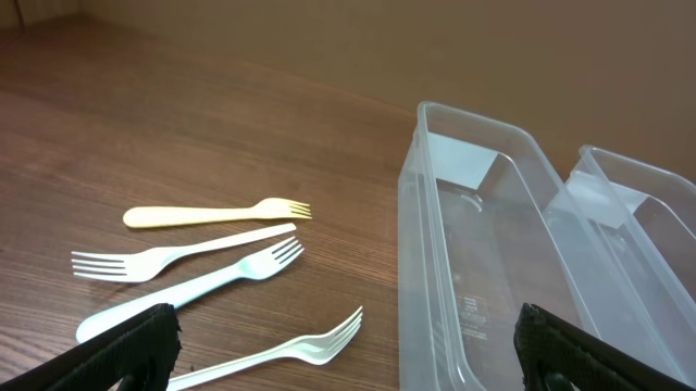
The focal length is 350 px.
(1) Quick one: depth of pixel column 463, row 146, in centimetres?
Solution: 40.8 cm
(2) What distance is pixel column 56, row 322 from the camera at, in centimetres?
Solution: 22.1 cm
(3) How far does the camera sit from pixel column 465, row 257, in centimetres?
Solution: 35.9 cm
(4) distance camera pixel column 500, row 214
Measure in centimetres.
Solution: 41.6 cm
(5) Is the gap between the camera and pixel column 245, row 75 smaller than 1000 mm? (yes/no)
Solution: Yes
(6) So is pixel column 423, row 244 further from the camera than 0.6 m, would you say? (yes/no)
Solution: No
